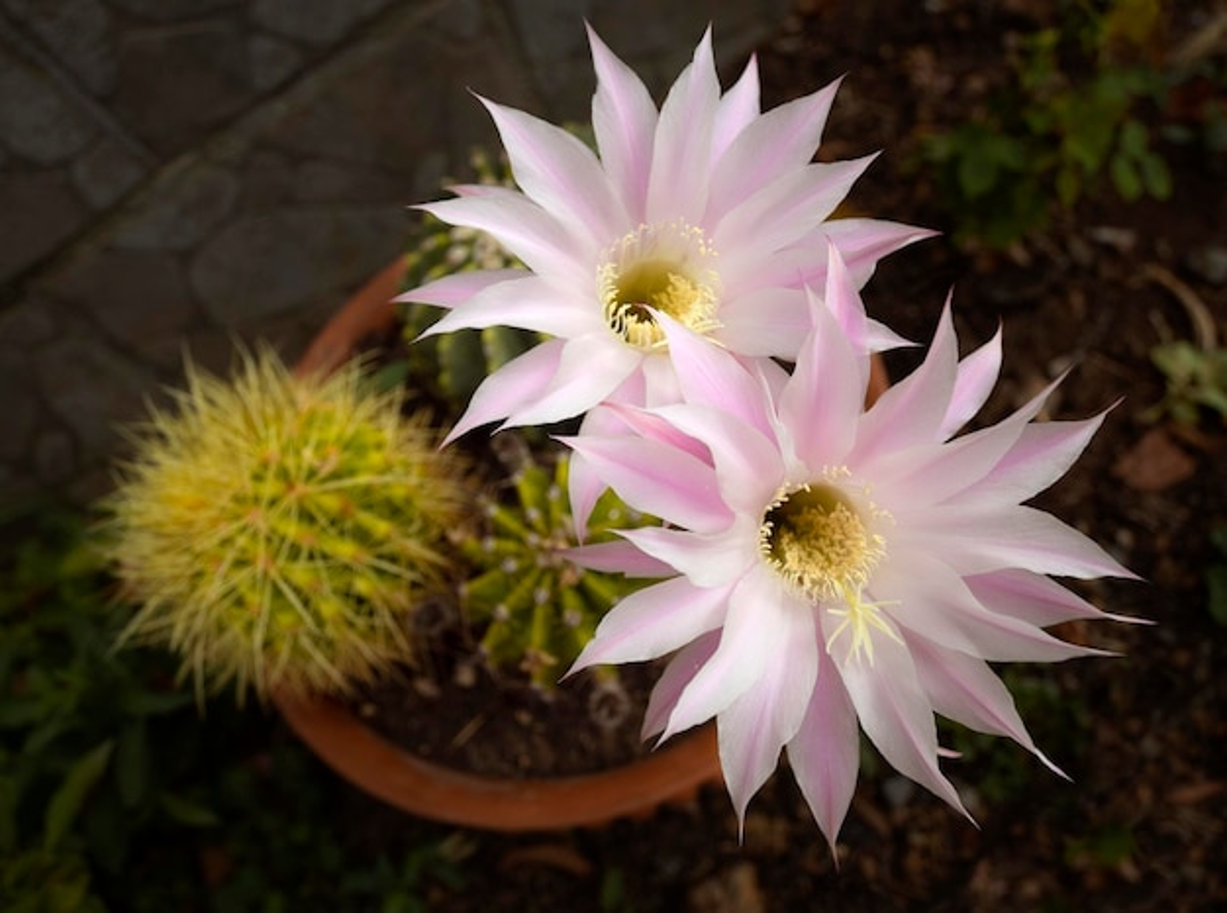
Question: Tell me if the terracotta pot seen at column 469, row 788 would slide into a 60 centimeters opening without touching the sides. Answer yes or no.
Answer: Yes

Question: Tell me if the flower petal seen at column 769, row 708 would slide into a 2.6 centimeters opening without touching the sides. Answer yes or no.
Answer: Yes

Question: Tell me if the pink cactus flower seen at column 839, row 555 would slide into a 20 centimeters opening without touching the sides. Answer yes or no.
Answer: Yes

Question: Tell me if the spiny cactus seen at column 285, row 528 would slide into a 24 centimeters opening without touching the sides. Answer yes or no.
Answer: Yes

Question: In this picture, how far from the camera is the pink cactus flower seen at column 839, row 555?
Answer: 39.9 centimeters

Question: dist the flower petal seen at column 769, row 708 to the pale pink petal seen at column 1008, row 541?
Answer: 6.4 centimeters

